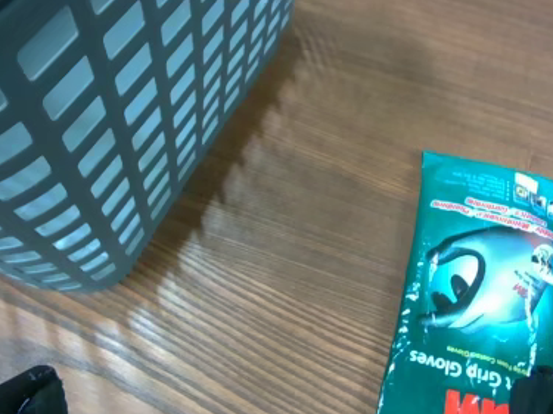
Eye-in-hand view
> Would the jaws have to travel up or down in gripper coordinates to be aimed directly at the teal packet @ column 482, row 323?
It's down in the gripper's frame.
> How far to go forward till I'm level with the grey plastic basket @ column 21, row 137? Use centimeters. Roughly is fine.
The grey plastic basket @ column 21, row 137 is 10 cm ahead.
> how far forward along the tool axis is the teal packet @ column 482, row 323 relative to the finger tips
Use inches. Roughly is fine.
About 8 in, forward only.
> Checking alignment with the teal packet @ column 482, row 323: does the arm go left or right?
right
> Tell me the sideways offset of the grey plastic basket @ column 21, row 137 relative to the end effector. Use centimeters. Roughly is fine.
10 cm to the left, roughly.
